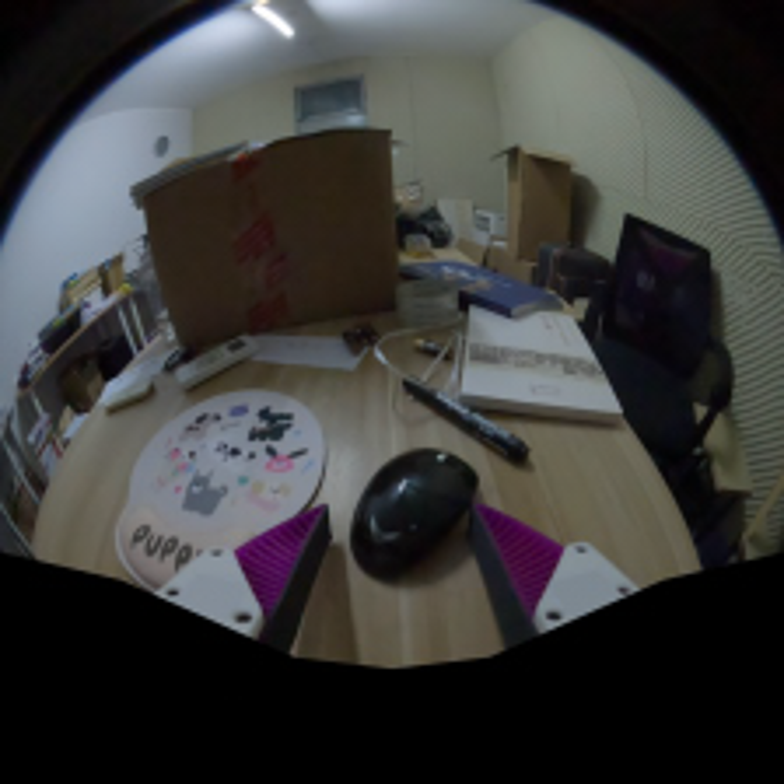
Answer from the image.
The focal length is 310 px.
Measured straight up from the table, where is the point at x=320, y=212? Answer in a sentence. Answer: It's 18.3 cm up.
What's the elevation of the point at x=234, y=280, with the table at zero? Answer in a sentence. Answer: Its height is 10.6 cm.
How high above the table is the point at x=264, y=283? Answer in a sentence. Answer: It's 8.8 cm up.
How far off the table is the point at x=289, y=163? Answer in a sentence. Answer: Its height is 27.3 cm.
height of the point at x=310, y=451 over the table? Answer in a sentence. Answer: It's 0.0 cm up.
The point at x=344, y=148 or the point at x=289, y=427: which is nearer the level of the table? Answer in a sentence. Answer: The point at x=289, y=427 is lower.
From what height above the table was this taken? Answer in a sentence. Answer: The camera is at 19.6 cm.
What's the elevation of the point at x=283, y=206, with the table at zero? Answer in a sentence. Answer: It's 20.4 cm up.
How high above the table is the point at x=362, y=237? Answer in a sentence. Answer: It's 13.3 cm up.
